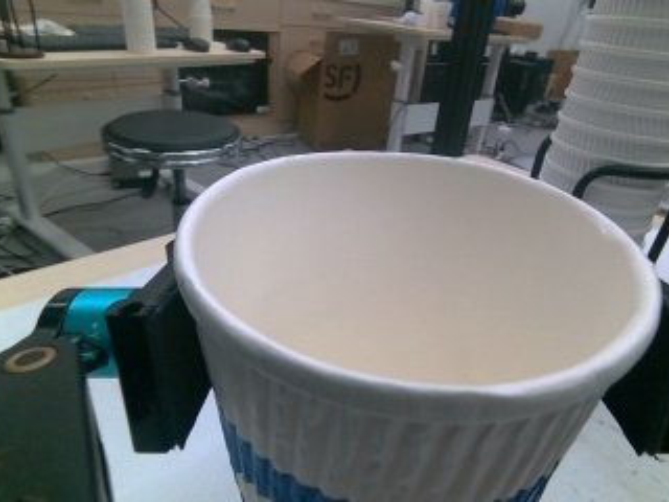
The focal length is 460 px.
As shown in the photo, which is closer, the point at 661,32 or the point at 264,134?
the point at 661,32

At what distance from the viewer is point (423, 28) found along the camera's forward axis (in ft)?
6.628

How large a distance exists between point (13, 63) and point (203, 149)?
46.4 centimetres

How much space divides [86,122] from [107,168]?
1.916 ft

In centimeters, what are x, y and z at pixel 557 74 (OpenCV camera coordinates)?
(195.2, -154.8, 388.2)

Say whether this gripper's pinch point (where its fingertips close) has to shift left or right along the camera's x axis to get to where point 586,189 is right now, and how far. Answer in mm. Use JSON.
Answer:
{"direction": "right", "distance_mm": 141}

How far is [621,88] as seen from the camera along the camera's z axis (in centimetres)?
24.7

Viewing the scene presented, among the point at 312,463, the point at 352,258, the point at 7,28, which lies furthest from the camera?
the point at 7,28

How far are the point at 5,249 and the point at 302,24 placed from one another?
1.935 metres

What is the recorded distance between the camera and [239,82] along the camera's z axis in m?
2.622

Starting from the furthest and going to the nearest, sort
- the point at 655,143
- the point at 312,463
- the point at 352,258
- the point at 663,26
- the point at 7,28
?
the point at 7,28 → the point at 655,143 → the point at 663,26 → the point at 352,258 → the point at 312,463

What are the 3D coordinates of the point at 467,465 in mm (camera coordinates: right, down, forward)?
(17, 27, 57)

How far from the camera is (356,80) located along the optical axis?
8.306ft

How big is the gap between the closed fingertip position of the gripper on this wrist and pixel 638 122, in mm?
223

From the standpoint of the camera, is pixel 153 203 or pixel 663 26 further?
pixel 153 203

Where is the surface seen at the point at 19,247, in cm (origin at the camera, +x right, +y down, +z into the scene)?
(-105.6, -1.0, 155.4)

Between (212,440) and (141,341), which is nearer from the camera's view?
(141,341)

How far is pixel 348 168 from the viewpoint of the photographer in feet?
0.310

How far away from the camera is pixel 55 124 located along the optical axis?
1535mm

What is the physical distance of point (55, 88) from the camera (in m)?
1.651

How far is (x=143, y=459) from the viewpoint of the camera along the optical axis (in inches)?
8.52

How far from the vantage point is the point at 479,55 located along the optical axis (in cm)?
129.1

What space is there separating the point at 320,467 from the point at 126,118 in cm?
121.6

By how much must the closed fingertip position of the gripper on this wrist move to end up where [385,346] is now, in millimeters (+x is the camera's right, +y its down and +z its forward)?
(-2, 15, -5)

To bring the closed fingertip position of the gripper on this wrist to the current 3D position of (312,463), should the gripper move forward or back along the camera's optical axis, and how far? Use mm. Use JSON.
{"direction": "back", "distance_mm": 51}

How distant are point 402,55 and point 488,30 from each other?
88.0cm

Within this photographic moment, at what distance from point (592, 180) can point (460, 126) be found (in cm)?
120.0
